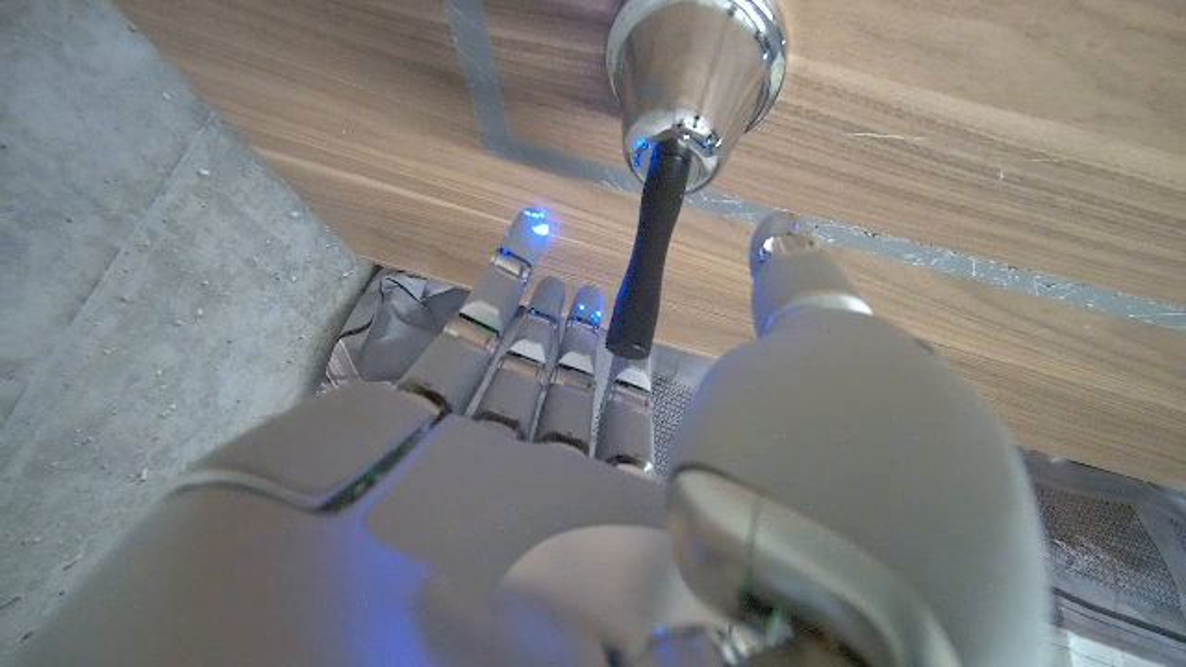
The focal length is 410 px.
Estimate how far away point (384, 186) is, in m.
0.33
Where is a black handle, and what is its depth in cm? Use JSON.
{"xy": [636, 308], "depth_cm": 13.2}
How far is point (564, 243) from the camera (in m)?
0.34
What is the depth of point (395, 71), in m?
0.22
